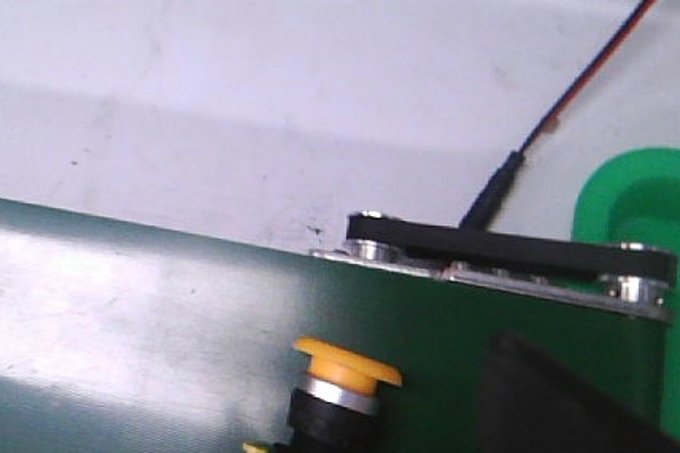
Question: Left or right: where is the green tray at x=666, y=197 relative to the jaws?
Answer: right

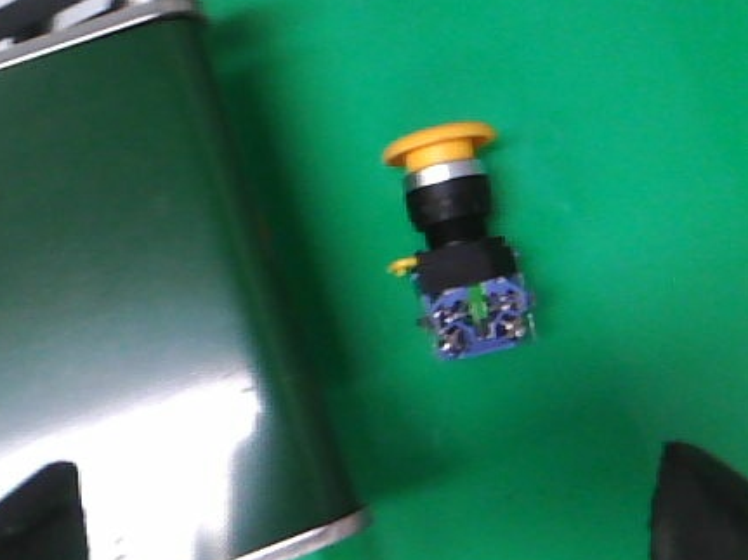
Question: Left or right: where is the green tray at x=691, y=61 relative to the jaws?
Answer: right

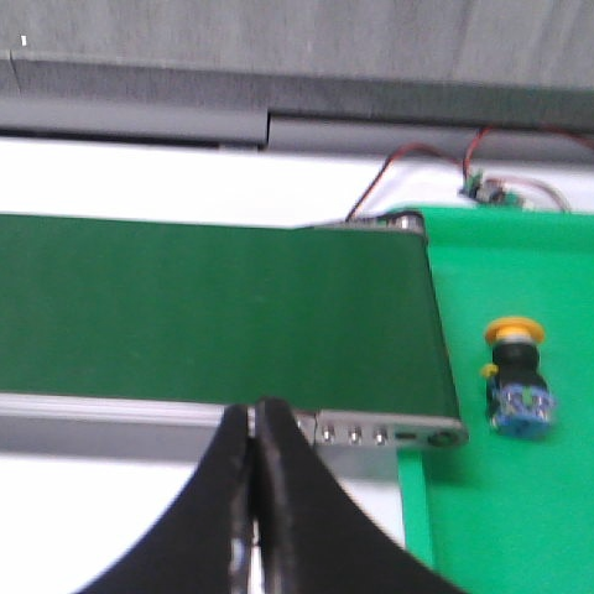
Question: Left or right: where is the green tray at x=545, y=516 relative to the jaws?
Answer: right

